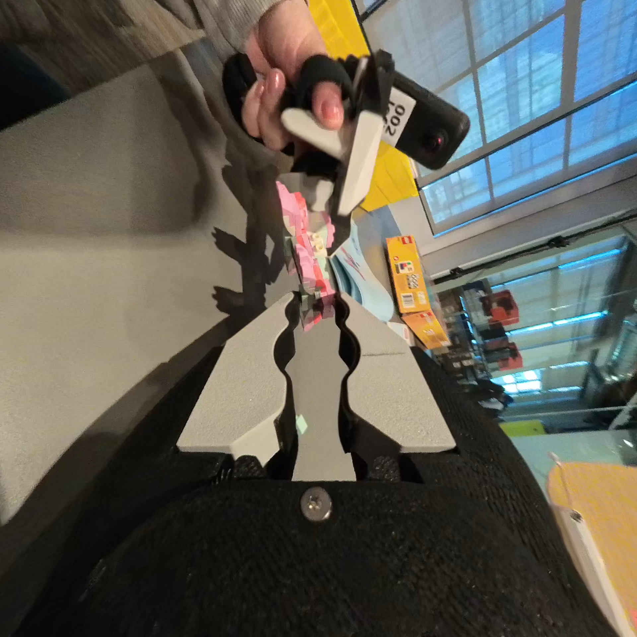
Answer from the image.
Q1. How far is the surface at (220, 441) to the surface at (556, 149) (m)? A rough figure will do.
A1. 4.0 metres

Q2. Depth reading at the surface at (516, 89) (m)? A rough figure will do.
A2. 2.3 metres

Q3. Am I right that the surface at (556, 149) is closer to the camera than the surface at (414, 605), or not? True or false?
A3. false

